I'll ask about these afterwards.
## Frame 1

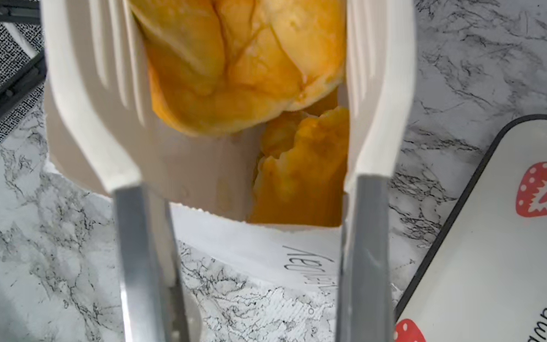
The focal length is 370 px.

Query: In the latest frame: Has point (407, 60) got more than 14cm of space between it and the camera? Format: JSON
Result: {"answer": false}
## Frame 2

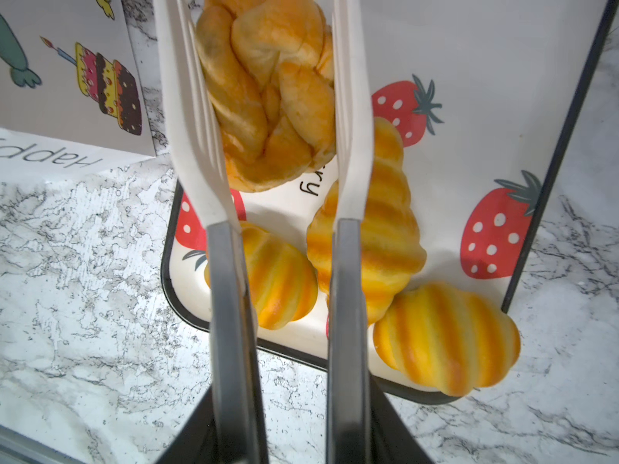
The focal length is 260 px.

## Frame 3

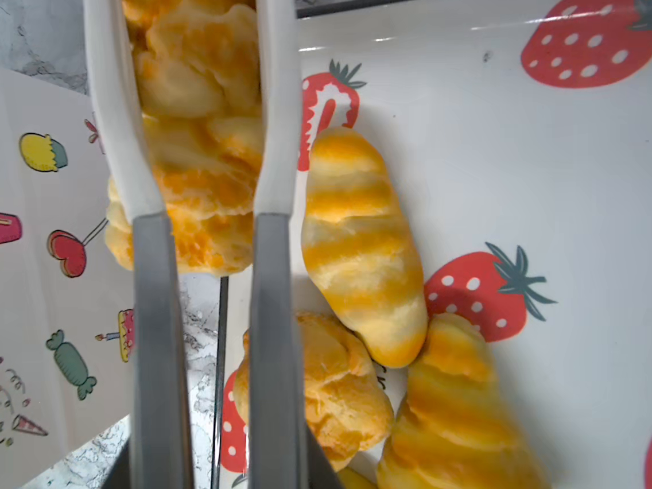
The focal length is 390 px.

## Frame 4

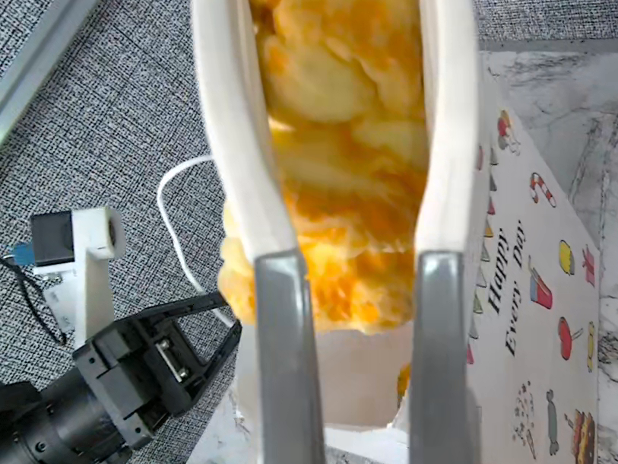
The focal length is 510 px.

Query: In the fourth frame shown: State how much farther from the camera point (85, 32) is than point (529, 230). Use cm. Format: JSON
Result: {"answer_cm": 30.1}
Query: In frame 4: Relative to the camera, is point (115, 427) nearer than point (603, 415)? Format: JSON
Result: {"answer": true}
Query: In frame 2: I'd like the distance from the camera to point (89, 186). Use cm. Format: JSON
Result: {"answer_cm": 22.1}
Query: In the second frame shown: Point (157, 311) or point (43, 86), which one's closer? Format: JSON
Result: {"answer": "point (43, 86)"}
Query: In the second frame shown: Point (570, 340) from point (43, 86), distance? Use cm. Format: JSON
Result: {"answer_cm": 38.8}
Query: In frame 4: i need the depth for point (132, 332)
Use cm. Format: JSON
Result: {"answer_cm": 33.0}
